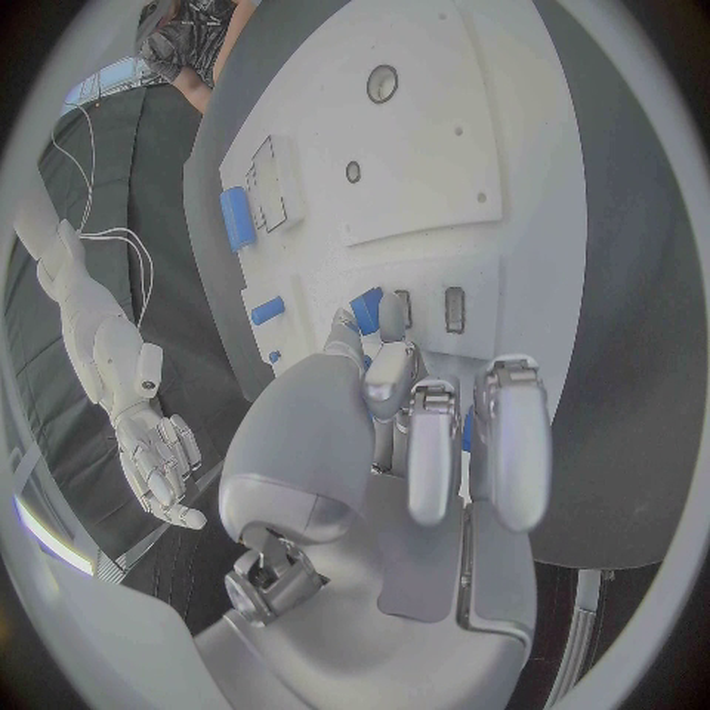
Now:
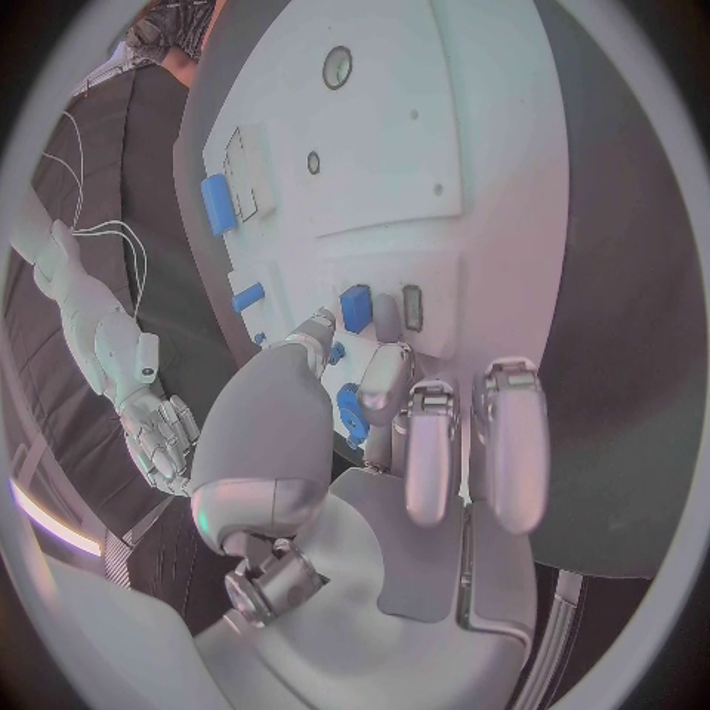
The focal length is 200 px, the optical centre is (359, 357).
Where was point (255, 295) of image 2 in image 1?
[274, 309]
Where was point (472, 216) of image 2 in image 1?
[509, 222]
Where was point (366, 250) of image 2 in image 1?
[404, 257]
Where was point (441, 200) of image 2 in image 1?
[484, 207]
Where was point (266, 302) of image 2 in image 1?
[286, 317]
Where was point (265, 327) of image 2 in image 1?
[281, 344]
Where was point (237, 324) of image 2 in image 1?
[247, 344]
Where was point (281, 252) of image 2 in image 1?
[307, 264]
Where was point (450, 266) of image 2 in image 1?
[492, 268]
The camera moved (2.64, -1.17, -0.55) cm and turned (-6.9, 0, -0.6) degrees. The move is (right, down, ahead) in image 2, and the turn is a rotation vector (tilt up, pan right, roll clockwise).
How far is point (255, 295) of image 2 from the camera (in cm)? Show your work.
Same point in image 1: (274, 309)
Lens distortion: too large to triangulate
Depth by eye ≈ 20.2 cm
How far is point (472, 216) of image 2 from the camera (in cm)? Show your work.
Same point in image 1: (509, 222)
Lens distortion: too large to triangulate
Depth by eye ≈ 7.7 cm
